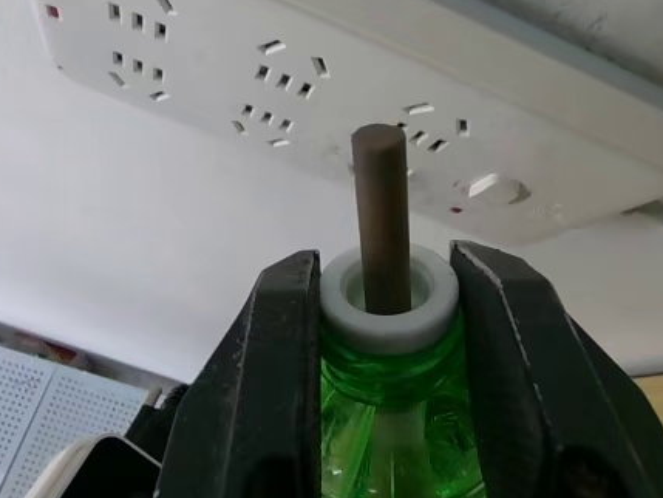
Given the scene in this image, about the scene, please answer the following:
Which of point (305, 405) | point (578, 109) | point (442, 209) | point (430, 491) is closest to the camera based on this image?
point (305, 405)

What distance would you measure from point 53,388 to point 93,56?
3.129 feet

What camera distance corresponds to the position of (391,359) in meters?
0.085

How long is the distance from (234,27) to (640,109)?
0.103 metres

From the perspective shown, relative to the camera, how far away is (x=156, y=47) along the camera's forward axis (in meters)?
0.160

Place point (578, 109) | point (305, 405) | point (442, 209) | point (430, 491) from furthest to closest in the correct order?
point (442, 209) > point (578, 109) > point (430, 491) > point (305, 405)

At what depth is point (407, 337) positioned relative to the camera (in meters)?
0.084

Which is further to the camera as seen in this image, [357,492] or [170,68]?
[170,68]

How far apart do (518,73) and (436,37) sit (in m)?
0.022

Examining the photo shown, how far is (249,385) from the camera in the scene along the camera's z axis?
0.220 ft

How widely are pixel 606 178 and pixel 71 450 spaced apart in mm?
161

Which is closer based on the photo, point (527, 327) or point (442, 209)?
point (527, 327)

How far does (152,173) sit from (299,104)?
0.166 m

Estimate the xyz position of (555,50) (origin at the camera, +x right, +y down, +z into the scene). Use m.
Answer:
(0.055, -0.049, 0.144)

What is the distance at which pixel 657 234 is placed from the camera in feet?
0.752

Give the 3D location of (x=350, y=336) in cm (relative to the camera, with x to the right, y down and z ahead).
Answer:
(0.2, 1.2, 8.4)

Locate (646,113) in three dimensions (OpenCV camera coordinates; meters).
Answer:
(0.079, -0.034, 0.148)

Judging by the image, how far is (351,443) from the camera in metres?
0.092

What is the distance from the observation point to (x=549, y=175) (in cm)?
16.8

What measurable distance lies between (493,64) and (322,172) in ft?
0.268

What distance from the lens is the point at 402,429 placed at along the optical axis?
0.090 meters

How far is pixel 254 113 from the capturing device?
0.594 feet

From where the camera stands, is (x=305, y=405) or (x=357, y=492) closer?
(x=305, y=405)
